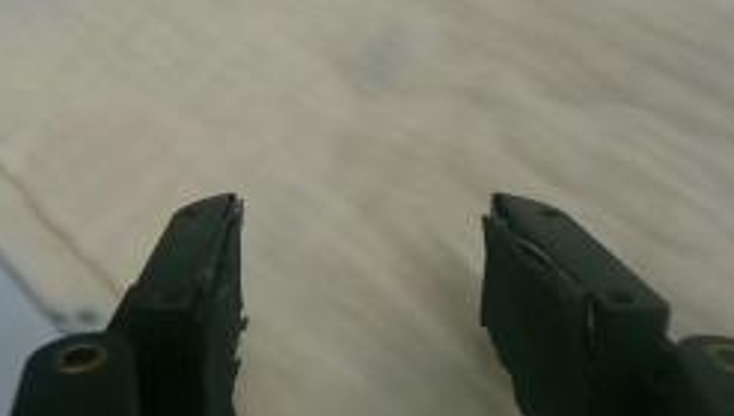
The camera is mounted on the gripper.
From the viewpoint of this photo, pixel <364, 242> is 0.13 metres away.
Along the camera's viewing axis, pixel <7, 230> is 0.14 metres out.
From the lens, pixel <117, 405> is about 0.06 metres away.
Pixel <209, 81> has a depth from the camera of 0.16 metres.
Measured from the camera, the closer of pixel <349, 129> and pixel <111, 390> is pixel <111, 390>.
